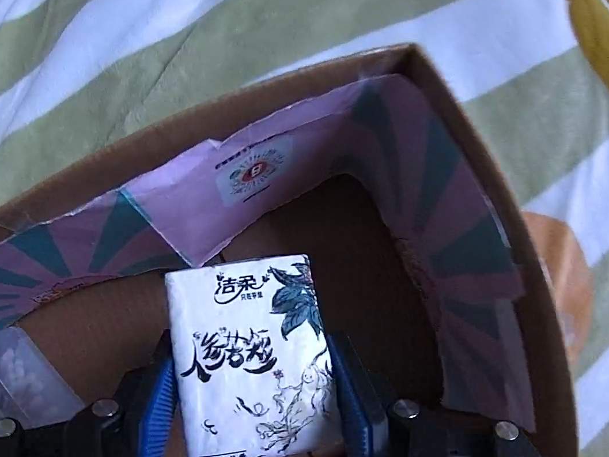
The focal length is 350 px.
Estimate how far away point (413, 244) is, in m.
0.146
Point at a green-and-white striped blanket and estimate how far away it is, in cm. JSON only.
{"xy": [193, 30], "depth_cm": 19.3}
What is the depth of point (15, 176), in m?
0.196
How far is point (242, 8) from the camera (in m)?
0.189
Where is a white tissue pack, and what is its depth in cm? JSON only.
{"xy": [252, 365], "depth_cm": 9.7}
